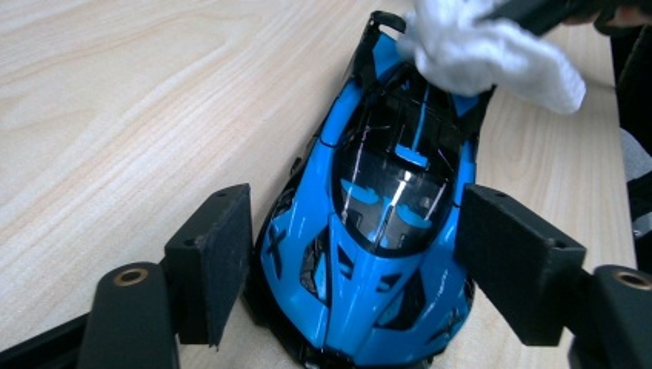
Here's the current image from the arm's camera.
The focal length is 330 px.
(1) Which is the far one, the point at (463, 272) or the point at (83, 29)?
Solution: the point at (83, 29)
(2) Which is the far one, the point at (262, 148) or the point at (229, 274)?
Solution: the point at (262, 148)
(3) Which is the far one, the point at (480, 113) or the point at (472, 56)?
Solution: the point at (480, 113)
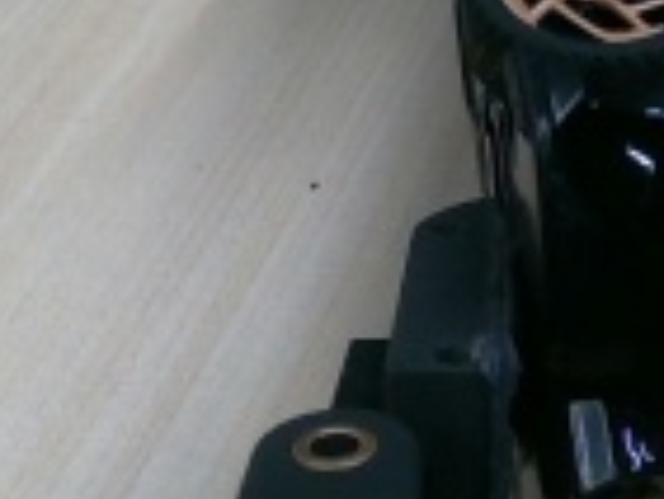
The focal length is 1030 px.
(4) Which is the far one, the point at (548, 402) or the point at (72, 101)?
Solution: the point at (72, 101)
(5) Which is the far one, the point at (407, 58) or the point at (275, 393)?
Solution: the point at (407, 58)
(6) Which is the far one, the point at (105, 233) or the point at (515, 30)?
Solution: the point at (105, 233)
